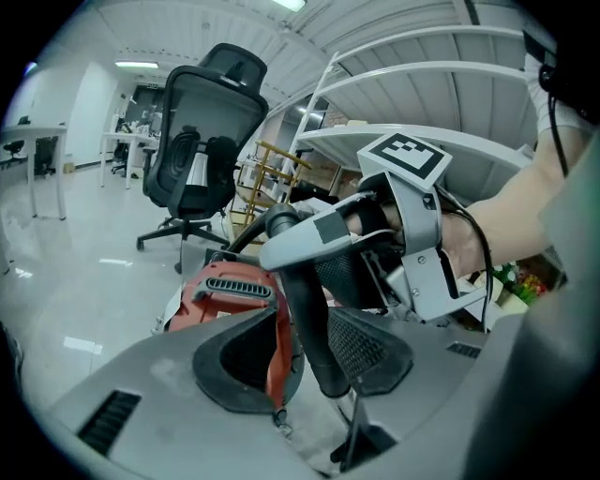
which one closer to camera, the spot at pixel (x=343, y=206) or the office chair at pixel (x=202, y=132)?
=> the spot at pixel (x=343, y=206)
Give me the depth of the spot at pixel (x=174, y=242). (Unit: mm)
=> roughly 835 mm
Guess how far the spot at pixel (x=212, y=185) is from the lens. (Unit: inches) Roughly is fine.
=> roughly 24 in
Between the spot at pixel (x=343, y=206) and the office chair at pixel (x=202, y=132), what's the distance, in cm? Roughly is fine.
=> roughly 76 cm
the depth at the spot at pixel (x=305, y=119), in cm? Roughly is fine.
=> roughly 91 cm
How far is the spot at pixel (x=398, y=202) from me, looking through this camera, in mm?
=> roughly 105 mm
